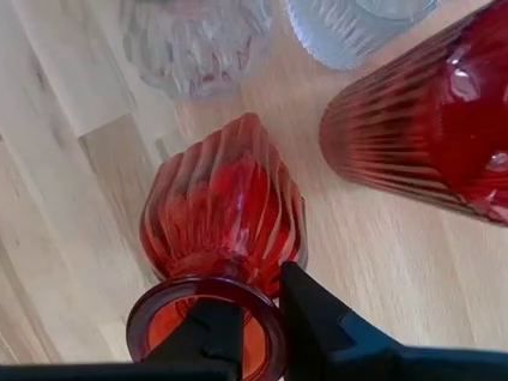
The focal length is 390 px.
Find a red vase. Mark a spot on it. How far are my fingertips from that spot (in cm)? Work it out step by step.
Where the fingertips would meet: pixel (256, 282), depth ≈ 10.9 cm
Red vase: pixel (458, 131), depth ≈ 7.9 cm
Ahead = object depth - fingertip depth = 7.9 - 10.9 = -3.0 cm
Right of the fingertips ≈ 3.8 cm
Down from the fingertips ≈ -3.6 cm
Distance = √(ahead² + right² + down²) = √((-3.0)² + 3.8² + (-3.6)²) = 6.0 cm
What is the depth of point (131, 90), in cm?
23.6
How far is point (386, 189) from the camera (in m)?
0.130
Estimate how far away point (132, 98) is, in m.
0.237
